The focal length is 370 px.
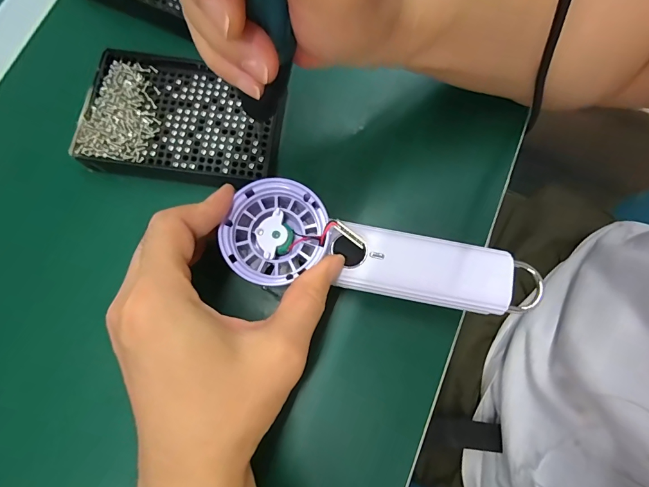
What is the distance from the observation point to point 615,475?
0.804ft

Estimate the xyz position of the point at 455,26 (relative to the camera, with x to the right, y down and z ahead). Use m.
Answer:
(0.065, -0.107, 0.184)

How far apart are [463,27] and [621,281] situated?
0.227m

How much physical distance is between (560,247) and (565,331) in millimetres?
125

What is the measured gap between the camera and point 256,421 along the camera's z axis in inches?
6.51

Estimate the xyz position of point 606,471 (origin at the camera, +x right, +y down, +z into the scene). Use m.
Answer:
(0.190, 0.155, 0.252)

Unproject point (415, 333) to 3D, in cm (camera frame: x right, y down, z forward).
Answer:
(6.5, 6.4, 26.5)

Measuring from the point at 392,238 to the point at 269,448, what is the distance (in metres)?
0.146

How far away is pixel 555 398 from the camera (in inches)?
11.85

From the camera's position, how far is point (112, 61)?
0.277m

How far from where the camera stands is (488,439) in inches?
13.72

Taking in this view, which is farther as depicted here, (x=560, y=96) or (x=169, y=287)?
(x=560, y=96)

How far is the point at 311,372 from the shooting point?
252mm

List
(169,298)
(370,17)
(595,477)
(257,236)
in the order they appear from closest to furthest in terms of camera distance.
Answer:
(370,17) → (169,298) → (257,236) → (595,477)

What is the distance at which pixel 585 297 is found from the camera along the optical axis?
306 millimetres

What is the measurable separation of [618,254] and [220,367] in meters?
0.325

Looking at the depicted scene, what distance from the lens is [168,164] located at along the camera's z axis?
0.267 metres

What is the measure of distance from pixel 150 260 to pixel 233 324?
47 mm

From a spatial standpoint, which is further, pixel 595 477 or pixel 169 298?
pixel 595 477

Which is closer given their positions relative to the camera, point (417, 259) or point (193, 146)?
point (417, 259)

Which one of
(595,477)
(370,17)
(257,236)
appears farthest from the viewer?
(595,477)

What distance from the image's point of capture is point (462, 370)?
1.302 ft

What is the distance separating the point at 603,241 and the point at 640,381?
145 millimetres
